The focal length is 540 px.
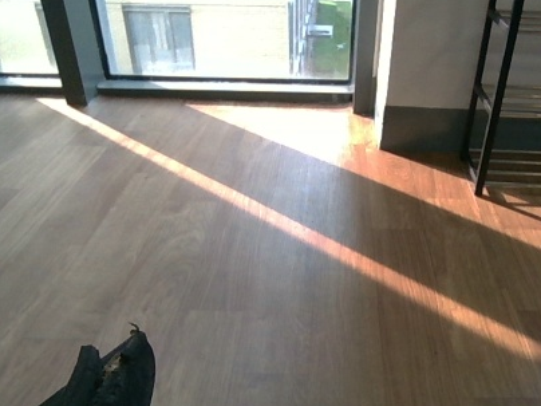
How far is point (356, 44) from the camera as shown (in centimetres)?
145.3

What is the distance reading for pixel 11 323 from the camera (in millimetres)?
846

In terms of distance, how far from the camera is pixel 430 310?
814mm

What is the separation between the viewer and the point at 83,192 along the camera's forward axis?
48.07 inches

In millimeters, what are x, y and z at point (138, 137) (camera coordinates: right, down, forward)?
(-350, -174, 1481)

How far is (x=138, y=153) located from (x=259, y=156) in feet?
1.00

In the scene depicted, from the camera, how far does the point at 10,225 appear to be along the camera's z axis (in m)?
1.11

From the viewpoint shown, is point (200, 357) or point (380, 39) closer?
point (200, 357)

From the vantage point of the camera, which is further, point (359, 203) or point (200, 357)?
point (359, 203)

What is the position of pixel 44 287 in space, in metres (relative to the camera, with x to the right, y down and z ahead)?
(-0.377, 0.143, 0.923)

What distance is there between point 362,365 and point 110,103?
1296 millimetres

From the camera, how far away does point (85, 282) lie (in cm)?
92.8

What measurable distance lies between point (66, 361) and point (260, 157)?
71.6 cm

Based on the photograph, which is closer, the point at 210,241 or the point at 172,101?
the point at 210,241

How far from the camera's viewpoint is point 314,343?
770mm

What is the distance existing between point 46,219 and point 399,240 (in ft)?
2.33

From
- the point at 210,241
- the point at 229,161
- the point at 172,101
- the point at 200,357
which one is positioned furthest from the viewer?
the point at 172,101

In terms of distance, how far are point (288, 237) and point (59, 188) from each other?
1.839ft

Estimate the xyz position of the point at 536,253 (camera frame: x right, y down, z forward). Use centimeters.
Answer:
(48.6, 9.2, 93.3)

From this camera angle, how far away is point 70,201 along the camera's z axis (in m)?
1.19

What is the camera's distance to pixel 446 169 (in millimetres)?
1248

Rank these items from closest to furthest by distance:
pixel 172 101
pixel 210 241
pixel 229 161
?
pixel 210 241
pixel 229 161
pixel 172 101

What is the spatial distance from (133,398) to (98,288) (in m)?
0.87
